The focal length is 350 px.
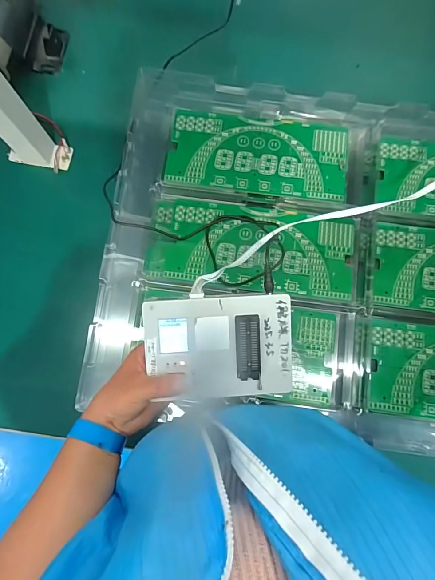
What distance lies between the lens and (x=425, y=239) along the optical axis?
459 millimetres

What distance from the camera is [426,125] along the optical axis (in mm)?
492

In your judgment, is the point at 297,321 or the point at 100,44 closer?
the point at 297,321

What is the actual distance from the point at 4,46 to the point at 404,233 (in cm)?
63.7

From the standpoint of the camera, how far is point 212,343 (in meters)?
0.358

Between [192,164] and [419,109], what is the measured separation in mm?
333

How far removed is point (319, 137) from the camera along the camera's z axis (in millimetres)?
473

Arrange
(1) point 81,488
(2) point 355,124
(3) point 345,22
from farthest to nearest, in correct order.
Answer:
(3) point 345,22 > (2) point 355,124 > (1) point 81,488

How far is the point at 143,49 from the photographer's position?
1.991ft

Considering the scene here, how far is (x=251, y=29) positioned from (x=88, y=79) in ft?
0.954

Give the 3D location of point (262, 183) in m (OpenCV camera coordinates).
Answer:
(0.061, -0.143, 0.464)

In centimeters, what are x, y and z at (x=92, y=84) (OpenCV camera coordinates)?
(-21.7, -35.7, 60.0)

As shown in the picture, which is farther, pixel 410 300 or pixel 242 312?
pixel 410 300

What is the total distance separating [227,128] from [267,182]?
98mm

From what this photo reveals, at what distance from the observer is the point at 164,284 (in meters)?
0.442

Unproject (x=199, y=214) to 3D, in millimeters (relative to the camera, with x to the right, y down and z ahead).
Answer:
(-25, -101, 462)

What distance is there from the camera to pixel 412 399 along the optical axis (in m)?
0.422

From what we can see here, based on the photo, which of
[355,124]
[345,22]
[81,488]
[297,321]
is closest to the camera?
[81,488]

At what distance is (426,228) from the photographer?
461mm

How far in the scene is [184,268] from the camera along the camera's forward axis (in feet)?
1.472

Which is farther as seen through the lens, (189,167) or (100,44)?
(100,44)

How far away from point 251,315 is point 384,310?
0.641 ft

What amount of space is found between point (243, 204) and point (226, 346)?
209mm
